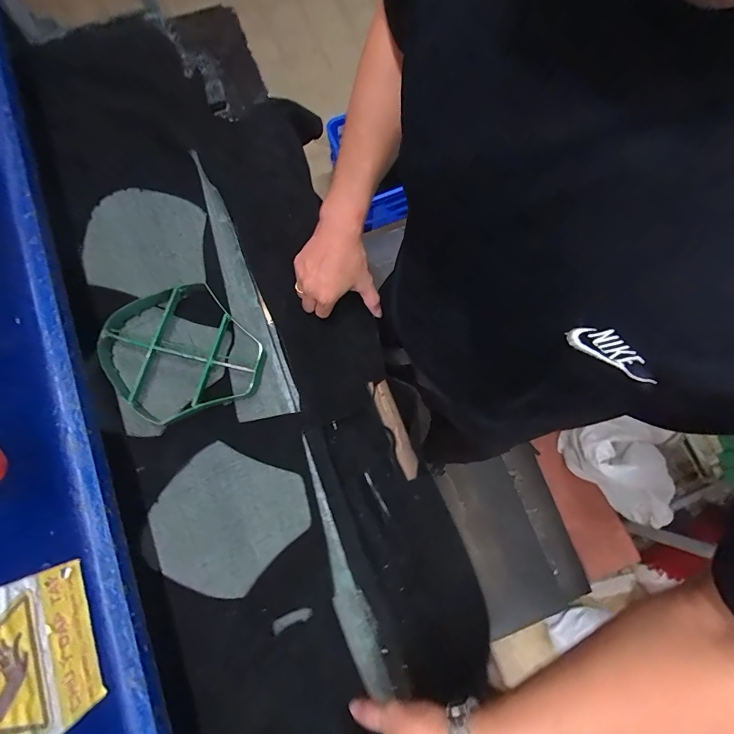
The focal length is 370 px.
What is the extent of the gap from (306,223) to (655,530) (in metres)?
1.58

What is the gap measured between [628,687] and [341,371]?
0.44 meters

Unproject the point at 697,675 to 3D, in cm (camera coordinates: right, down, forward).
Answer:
(22.0, 20.5, 24.8)

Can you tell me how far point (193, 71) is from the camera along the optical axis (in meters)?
0.64

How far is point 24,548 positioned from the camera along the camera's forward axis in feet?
1.08

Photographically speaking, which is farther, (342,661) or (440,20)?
(342,661)

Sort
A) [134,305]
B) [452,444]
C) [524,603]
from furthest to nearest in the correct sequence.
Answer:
[524,603] → [452,444] → [134,305]

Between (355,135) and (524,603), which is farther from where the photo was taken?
(524,603)

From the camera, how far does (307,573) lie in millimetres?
499

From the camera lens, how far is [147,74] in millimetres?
597

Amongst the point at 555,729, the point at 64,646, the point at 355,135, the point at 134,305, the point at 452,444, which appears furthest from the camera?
the point at 452,444

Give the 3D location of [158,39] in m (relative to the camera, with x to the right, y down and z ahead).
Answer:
(-0.345, -0.541, 0.617)

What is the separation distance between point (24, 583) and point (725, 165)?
20.96 inches

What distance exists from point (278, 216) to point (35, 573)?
1.725 feet

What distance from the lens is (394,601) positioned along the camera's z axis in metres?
0.51

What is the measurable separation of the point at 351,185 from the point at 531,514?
55.24 inches

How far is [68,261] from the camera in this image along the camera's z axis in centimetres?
58.1

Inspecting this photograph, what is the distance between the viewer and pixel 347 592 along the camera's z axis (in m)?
0.50

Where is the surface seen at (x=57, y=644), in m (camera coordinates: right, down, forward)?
(-0.274, 0.246, 0.330)

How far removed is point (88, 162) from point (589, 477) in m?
1.60

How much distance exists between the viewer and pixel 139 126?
1.945ft

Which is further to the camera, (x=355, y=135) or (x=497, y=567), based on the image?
(x=497, y=567)

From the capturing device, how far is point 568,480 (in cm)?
142.3
